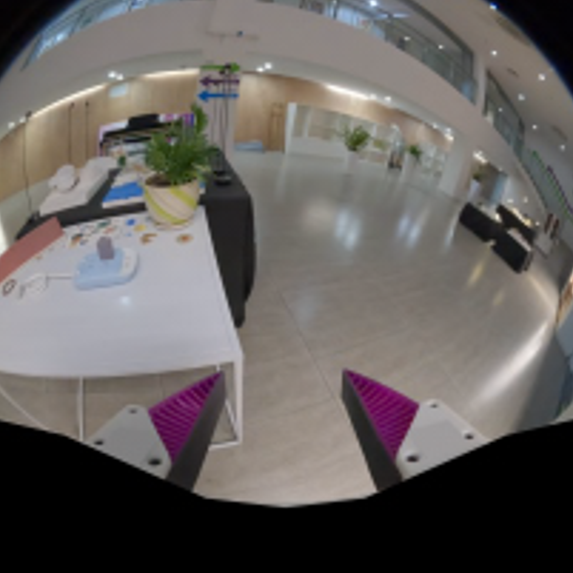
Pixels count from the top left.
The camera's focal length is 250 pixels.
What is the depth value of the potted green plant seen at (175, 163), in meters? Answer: Its depth is about 0.546 m.
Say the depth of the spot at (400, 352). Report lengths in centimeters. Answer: Around 153.8 cm.
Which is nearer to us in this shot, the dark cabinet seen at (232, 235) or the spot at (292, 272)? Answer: The dark cabinet seen at (232, 235) is in front.
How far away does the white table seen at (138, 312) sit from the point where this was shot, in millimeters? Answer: Approximately 440 mm.
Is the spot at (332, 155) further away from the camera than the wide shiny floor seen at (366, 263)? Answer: Yes.
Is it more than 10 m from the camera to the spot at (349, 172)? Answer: No.
